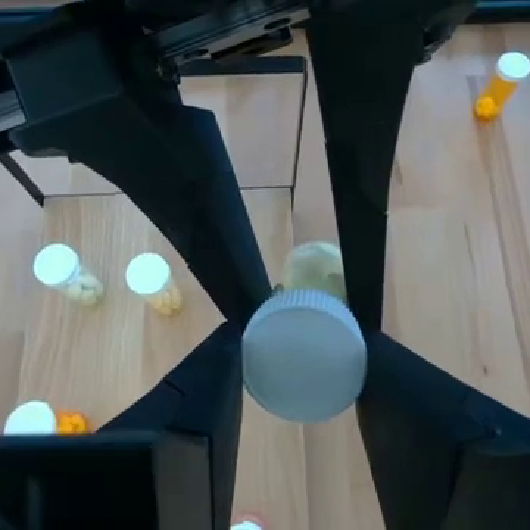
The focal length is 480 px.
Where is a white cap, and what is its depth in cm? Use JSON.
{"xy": [256, 351], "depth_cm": 9.9}
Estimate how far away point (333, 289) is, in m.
0.14
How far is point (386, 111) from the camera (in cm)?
9.6
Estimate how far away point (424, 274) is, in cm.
40.2
